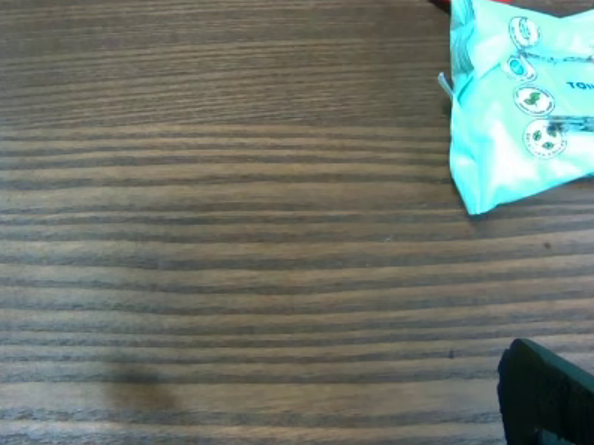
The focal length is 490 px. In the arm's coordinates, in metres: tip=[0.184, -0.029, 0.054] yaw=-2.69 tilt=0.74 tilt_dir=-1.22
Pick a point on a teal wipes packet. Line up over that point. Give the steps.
Teal wipes packet: at (591, 89)
Spot straight below the gripper: (225, 356)
Offset right in the picture ≈ 0.129 m
Offset up in the picture ≈ 0.093 m
Picture right, in the arm's axes = (cos(yaw), sin(yaw)) = (cos(-2.69), sin(-2.69)) = (-0.900, -0.436)
Picture up, in the arm's axes = (-sin(yaw), cos(yaw)) = (0.436, -0.900)
Move = offset right × picture right + offset up × picture up = 0.129 × (-0.900, -0.436) + 0.093 × (0.436, -0.900) = (-0.076, -0.140) m
Target = tip + move = (0.184, -0.029) + (-0.076, -0.140) = (0.108, -0.169) m
Length of the move = √((-0.076)² + (-0.140)²) = 0.159 m
Lined up before the move (within 0.02 m)? 0.159 ≥ 0.02, so no
